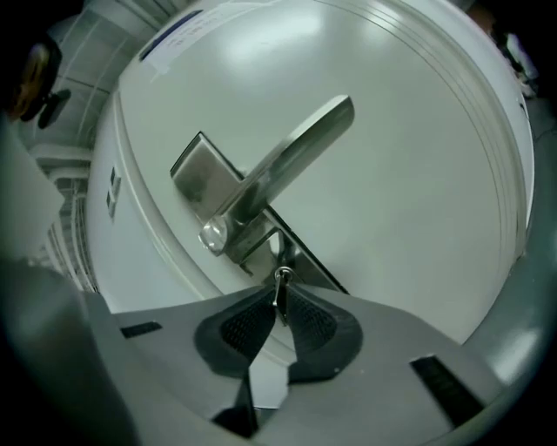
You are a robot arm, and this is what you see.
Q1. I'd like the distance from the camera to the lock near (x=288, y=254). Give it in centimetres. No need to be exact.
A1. 14 centimetres or so.

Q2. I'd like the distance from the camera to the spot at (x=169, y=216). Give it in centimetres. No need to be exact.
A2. 16 centimetres or so.

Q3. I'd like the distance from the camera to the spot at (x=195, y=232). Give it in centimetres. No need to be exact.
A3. 16 centimetres or so.

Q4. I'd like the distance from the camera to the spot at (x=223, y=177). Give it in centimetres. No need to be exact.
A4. 13 centimetres or so.

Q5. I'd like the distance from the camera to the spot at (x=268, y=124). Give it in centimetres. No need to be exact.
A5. 12 centimetres or so.

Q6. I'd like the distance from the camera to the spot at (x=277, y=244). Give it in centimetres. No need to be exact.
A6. 14 centimetres or so.

